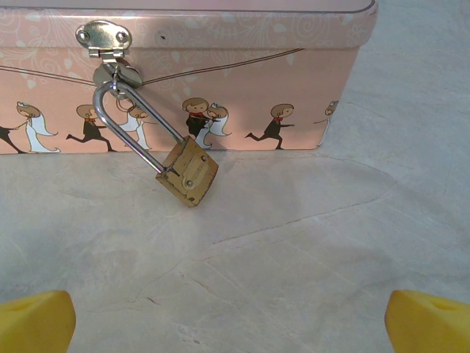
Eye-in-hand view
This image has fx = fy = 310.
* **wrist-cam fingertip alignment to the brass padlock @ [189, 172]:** 2.0 centimetres to the left; 1.0 centimetres up
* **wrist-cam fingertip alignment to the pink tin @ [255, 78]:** 1.4 centimetres to the right; 5.5 centimetres up
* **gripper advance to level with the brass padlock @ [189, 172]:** 8.3 centimetres
